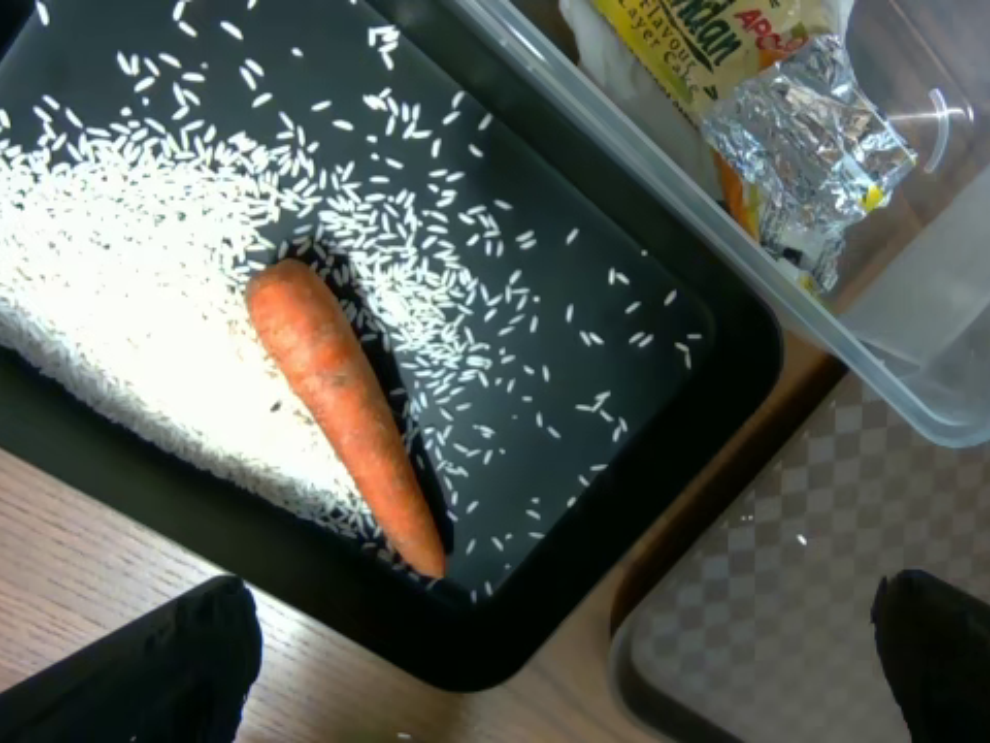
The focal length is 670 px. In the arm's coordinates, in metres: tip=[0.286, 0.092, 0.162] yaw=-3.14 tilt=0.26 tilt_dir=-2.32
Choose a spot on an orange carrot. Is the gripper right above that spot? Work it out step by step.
Orange carrot: at (298, 318)
Where the gripper would land: (480, 343)
Offset right in the image ≈ -0.061 m
Offset up in the image ≈ 0.016 m
Image right, in the arm's axes = (cos(yaw), sin(yaw)) = (cos(-3.14), sin(-3.14)) = (-1.000, -0.002)
Image up, in the arm's axes = (-sin(yaw), cos(yaw)) = (0.002, -1.000)
Move = offset right × image right + offset up × image up = -0.061 × (-1.000, -0.002) + 0.016 × (0.002, -1.000) = (0.061, -0.016) m
New position = tip + move = (0.286, 0.092) + (0.061, -0.016) = (0.347, 0.076) m
Distance to move = √(0.061² + (-0.016)²) = 0.063 m
Lined up (within 0.02 m)? 0.063 ≥ 0.02, so no
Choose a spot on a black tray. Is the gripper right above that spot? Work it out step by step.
Black tray: at (463, 642)
Where the gripper would land: (480, 343)
Offset right in the image ≈ -0.010 m
Offset up in the image ≈ -0.128 m
Image right, in the arm's axes = (cos(yaw), sin(yaw)) = (cos(-3.14), sin(-3.14)) = (-1.000, -0.002)
Image up, in the arm's axes = (-sin(yaw), cos(yaw)) = (0.002, -1.000)
Move = offset right × image right + offset up × image up = -0.010 × (-1.000, -0.002) + (-0.128) × (0.002, -1.000) = (0.010, 0.128) m
New position = tip + move = (0.286, 0.092) + (0.010, 0.128) = (0.296, 0.220) m
Distance to move = √(0.010² + 0.128²) = 0.128 m
Lined up (within 0.02 m)? 0.128 ≥ 0.02, so no
